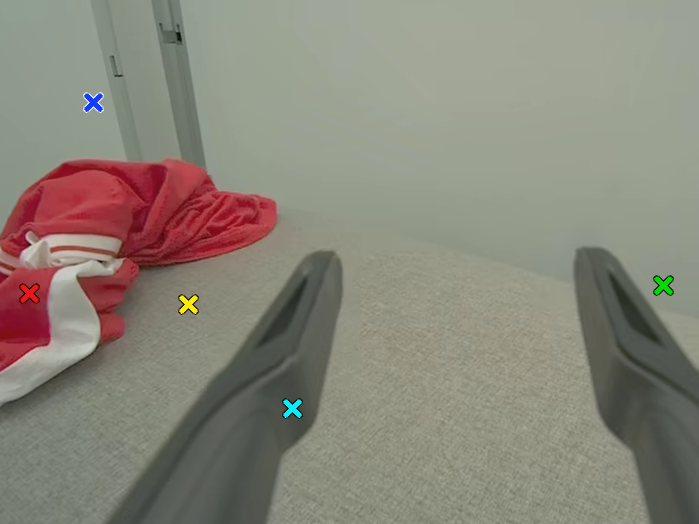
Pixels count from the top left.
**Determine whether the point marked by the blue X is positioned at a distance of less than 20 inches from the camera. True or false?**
false

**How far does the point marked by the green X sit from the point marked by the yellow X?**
approx. 21.4 inches

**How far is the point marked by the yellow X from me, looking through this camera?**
approx. 17.7 inches

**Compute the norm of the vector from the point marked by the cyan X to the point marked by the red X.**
approx. 12.8 inches

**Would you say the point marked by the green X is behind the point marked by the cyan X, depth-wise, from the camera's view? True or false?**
true

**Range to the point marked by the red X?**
approx. 14.3 inches

